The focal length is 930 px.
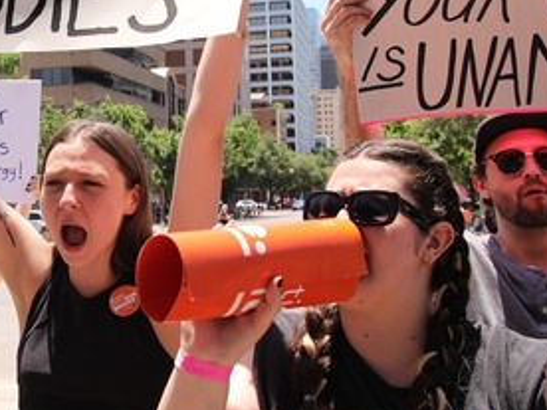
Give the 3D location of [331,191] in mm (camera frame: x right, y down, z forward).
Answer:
(113, -30, 1938)

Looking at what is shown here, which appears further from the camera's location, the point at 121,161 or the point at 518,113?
the point at 518,113

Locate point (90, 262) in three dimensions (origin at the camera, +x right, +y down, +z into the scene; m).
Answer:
(-0.52, 0.17, 2.61)

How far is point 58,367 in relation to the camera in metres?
2.50

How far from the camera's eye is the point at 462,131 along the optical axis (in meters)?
42.2

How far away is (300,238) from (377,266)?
327 millimetres

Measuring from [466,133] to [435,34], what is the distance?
130 feet

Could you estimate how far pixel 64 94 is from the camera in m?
65.0

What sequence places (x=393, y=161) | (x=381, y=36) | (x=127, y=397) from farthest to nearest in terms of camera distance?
(x=381, y=36)
(x=127, y=397)
(x=393, y=161)

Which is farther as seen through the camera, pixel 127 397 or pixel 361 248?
pixel 127 397

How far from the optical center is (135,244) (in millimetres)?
2719

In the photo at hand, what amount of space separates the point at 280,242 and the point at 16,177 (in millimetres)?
5169

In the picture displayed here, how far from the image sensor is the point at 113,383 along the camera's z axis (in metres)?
2.47

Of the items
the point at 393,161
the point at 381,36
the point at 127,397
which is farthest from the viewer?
the point at 381,36

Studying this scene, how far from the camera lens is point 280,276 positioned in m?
1.62

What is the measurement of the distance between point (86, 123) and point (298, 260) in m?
1.31

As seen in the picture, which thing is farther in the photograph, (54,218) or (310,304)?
(54,218)

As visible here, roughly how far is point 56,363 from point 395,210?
1.10m

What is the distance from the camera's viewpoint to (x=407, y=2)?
304cm

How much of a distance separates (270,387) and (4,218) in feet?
4.35

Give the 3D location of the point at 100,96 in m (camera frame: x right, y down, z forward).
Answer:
(-12.83, -8.09, 67.72)

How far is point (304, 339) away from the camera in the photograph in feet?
6.66

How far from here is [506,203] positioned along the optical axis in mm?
3270
